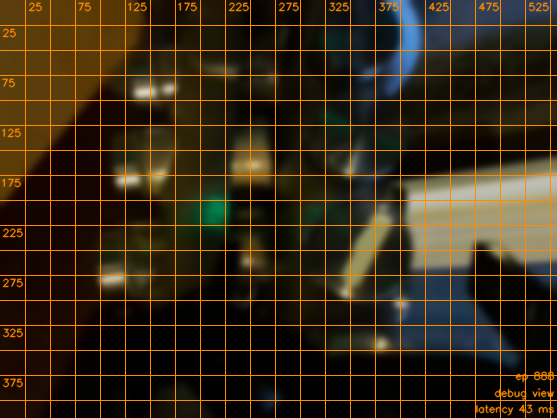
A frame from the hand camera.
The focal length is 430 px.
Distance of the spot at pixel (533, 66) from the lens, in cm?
About 35.6 centimeters
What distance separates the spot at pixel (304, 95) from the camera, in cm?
About 23.0 centimeters
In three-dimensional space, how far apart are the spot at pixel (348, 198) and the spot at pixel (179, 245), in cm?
About 8.8 centimeters
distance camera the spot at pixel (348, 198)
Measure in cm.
About 19.8 centimeters
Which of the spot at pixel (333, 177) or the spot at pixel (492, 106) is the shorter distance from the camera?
The spot at pixel (333, 177)
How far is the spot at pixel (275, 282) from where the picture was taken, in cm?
About 22.6 centimeters
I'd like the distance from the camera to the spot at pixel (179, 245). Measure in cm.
About 21.7 centimeters
